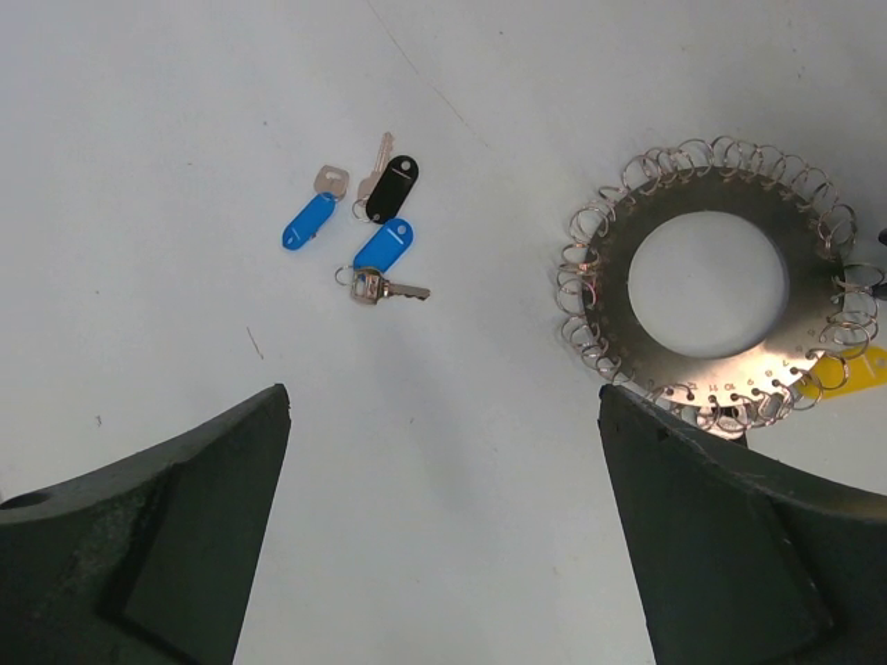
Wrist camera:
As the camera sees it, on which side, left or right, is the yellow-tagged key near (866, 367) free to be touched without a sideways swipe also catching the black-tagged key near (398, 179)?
Right
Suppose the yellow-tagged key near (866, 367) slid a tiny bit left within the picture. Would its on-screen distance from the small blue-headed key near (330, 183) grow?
No
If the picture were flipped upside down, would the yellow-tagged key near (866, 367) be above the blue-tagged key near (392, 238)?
Yes
